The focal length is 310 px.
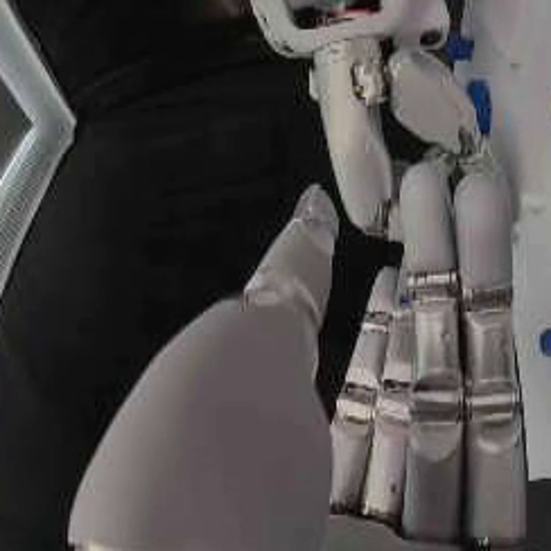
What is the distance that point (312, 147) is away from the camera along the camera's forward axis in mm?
994

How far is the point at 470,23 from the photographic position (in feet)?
0.83

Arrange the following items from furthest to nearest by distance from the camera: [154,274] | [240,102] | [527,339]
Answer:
[240,102] > [154,274] > [527,339]

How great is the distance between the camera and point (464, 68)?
0.30 metres

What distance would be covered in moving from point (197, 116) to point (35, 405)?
3.355ft

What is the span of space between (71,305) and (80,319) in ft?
0.24

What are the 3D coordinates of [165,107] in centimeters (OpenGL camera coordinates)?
(-49.0, 61.1, -129.2)

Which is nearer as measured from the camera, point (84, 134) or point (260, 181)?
point (260, 181)

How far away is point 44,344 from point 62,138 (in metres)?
0.83

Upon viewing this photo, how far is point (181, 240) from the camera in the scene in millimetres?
952

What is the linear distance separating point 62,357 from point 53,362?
0.04 m

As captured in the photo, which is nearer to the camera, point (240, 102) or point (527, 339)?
point (527, 339)

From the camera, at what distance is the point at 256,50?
4.091 feet

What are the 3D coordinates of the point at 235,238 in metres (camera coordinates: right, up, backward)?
(-0.115, 0.089, -0.909)

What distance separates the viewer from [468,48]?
259 mm

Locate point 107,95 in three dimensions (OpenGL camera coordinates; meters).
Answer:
(-0.853, 0.750, -1.383)

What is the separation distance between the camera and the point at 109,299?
909 millimetres

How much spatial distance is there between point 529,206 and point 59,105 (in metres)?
1.70

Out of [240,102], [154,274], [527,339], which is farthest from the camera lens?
[240,102]

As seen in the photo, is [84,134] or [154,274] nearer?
[154,274]

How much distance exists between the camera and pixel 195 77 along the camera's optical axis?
1.34m

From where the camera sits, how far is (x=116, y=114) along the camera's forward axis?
1.38 meters

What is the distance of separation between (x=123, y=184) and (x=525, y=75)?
124.7 cm
